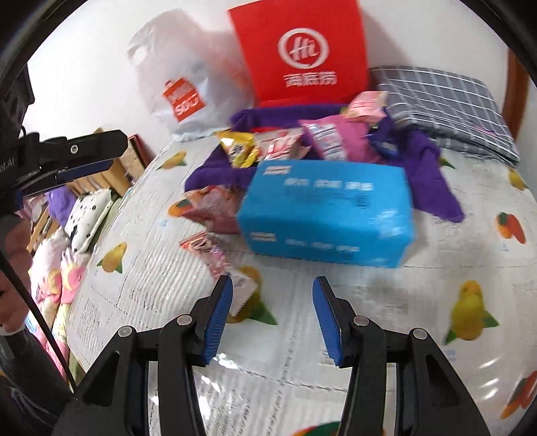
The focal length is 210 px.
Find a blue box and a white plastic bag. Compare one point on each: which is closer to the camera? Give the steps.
Blue box: at (329, 215), depth ≈ 16.0 cm
White plastic bag: at (181, 91), depth ≈ 34.1 cm
Comparison: 16.0 < 34.1
Answer: blue box
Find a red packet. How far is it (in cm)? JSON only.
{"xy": [208, 208], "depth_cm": 21.0}
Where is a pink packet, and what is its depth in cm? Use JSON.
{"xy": [215, 252], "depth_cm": 21.4}
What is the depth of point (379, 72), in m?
0.311
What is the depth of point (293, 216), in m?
0.168
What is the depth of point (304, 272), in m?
0.198
